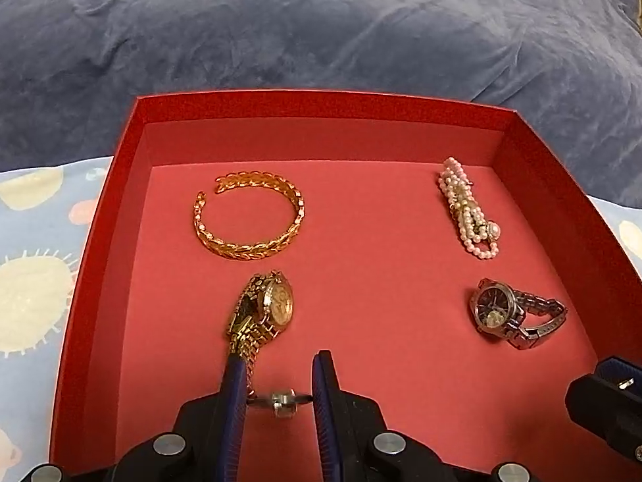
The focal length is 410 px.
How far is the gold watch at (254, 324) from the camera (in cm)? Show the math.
Real size ≈ 2.0 cm
Opposite edges: (233, 312), (275, 337)
Size in the image = √((275 − 233)² + (337 − 312)²) = 49 px
Distance = focal length × real size ÷ size in the image = 410 × 2.0 ÷ 49 = 16.7 cm
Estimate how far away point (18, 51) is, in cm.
51.0
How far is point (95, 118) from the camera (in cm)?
60.6
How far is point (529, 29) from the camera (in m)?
0.59
